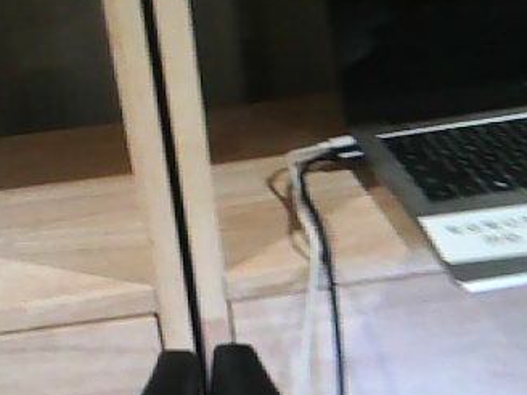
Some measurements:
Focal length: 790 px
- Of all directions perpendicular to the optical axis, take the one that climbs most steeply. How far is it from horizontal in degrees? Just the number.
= 64
